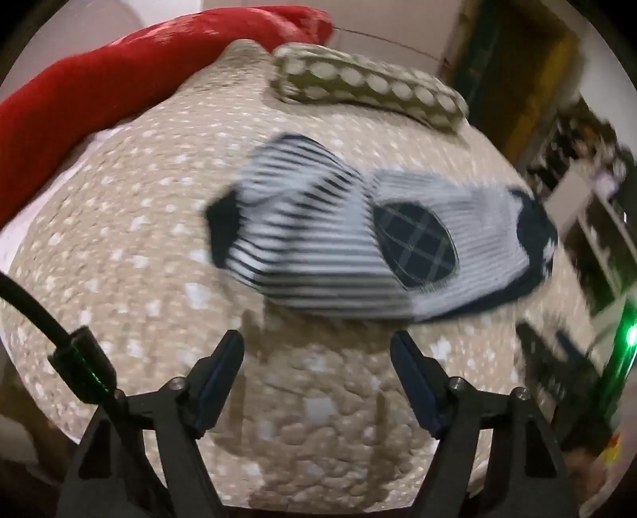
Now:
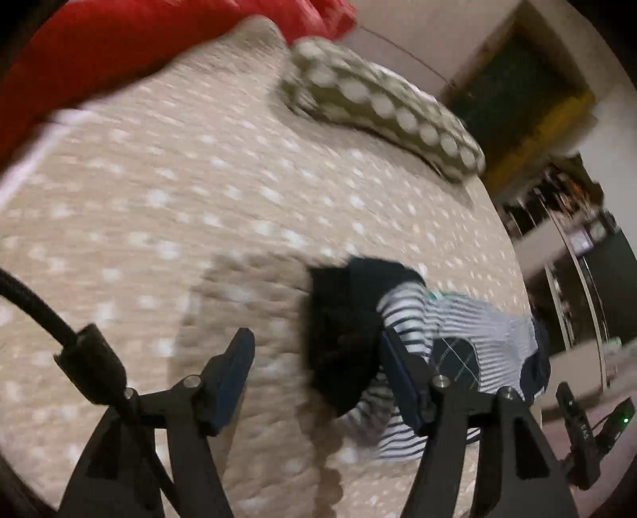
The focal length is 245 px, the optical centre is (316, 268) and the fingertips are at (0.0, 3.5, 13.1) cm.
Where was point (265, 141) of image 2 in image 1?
[260, 119]
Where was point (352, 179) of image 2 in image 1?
[333, 130]
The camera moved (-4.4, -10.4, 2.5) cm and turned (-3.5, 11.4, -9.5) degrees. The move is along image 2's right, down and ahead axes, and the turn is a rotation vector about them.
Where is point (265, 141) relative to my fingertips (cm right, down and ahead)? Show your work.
In image 1: (260, 119)
Lens distortion: too large to triangulate
Depth by eye ≈ 24.2 cm
Right of the camera ≈ -5.7 cm
Down from the camera ≈ -14.1 cm
From the fingertips = (right, down, depth) - fingertips = (-5.7, -14.1, 24.2) - (0.0, 3.5, 13.1) = (-5.7, -17.6, 11.1) cm
Between the fingers? no
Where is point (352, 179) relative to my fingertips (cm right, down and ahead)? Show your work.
In image 1: (333, 130)
Lens distortion: too large to triangulate
Depth by eye ≈ 26.8 cm
Right of the camera ≈ 4.1 cm
Down from the camera ≈ -10.3 cm
From the fingertips = (right, down, depth) - fingertips = (4.1, -10.3, 26.8) - (0.0, 3.5, 13.1) = (4.1, -13.8, 13.7) cm
Between the fingers? no
